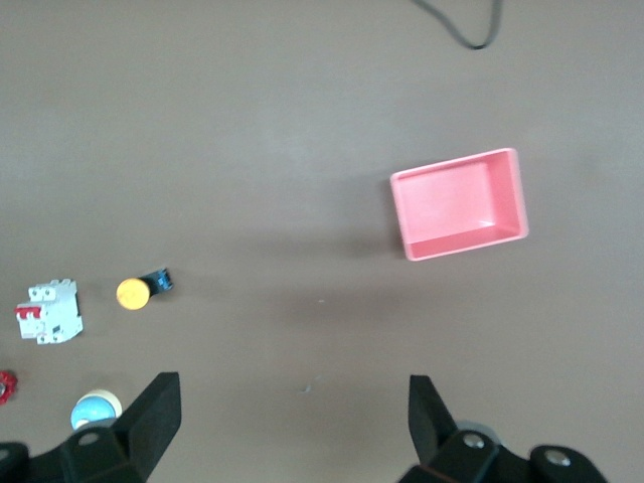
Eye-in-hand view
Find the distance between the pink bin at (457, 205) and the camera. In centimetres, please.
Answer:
52.7 cm.
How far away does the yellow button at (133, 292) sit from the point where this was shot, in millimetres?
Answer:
472 mm.
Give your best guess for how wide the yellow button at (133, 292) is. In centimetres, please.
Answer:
4.0 cm.
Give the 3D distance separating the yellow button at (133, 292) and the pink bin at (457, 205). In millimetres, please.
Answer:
431 mm.
